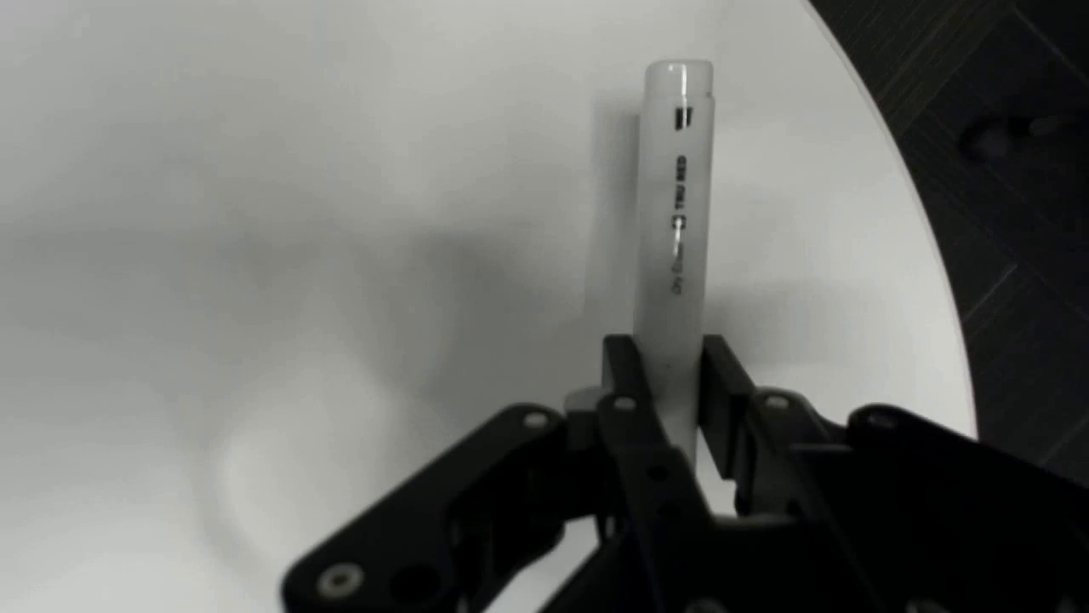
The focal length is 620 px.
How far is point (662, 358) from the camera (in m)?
0.15
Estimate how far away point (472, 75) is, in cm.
17.1
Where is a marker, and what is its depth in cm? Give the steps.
Position in the image: (678, 100)
Endpoints: (638, 258), (705, 261)
Size in the image = sqrt((705 - 638)**2 + (261 - 258)**2) = 67 px
Actual size ~ 1.6 cm
Distance from the camera = focal length * actual size / size in the image = 620 * 1.6 / 67 = 14.8 cm
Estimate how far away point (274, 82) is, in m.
0.17
